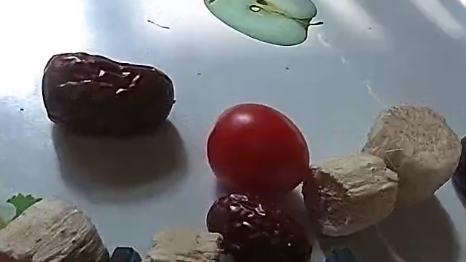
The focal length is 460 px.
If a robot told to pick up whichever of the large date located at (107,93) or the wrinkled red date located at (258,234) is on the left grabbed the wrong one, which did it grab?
the wrinkled red date
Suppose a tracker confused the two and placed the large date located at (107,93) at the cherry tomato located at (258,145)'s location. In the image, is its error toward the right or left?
right
